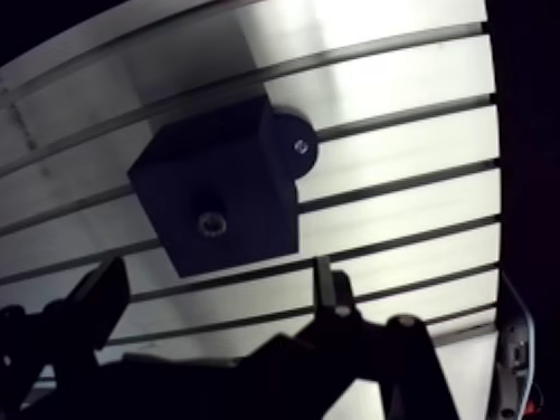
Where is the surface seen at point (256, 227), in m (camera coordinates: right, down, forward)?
(-0.013, 0.009, 0.232)

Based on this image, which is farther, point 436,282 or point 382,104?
point 436,282

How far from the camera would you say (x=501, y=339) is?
0.38 meters

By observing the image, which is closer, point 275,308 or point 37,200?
point 37,200

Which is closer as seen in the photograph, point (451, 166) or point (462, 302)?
point (451, 166)

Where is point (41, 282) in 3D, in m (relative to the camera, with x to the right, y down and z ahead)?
(-0.224, 0.066, 0.353)

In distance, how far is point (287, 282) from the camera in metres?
0.34

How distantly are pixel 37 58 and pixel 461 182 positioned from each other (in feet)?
1.03

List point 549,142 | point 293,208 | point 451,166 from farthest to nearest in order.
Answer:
point 549,142
point 451,166
point 293,208

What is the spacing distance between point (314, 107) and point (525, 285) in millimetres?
1722

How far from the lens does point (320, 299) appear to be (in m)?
0.13

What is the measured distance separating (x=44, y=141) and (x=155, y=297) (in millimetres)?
164

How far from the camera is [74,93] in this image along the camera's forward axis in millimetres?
261

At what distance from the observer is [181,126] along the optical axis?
10.19 inches

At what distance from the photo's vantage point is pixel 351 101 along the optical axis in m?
0.26

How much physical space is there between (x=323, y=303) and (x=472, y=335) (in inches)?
12.20

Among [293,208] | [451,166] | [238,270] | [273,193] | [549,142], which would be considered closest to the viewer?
[273,193]

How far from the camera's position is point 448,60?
0.25m

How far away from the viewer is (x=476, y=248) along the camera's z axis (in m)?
0.32

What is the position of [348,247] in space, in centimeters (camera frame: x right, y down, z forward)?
(5.2, 2.9, 32.4)

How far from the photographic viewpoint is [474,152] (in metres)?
0.28

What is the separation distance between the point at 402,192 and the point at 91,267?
10.32 inches
